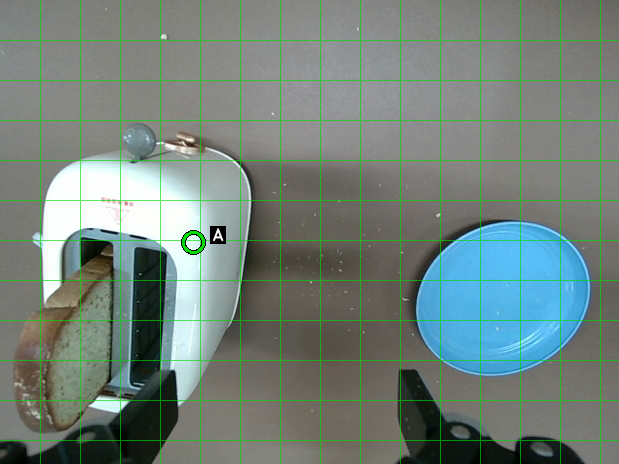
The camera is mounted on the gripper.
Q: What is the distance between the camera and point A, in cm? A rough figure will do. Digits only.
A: 28
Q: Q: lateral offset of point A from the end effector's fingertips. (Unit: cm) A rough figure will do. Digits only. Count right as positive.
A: -8
